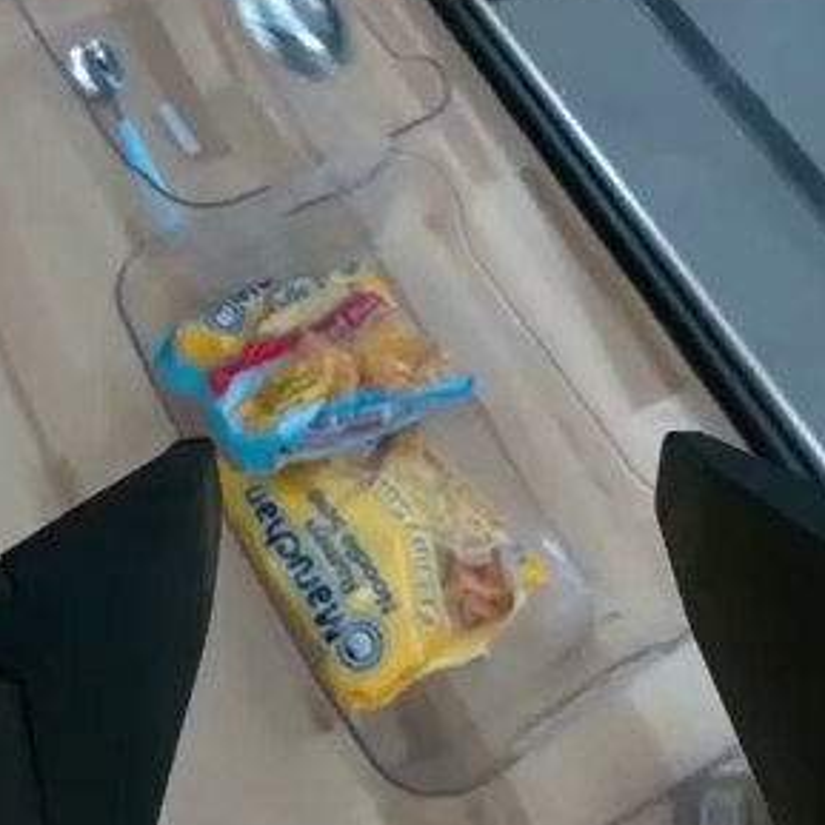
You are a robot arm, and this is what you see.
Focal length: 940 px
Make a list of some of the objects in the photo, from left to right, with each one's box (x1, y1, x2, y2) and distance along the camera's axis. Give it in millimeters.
1. metal spoon: [69, 37, 183, 231]; 584 mm
2. clear plastic bin: [117, 154, 688, 794]; 459 mm
3. yellow snack bag: [220, 431, 551, 711]; 407 mm

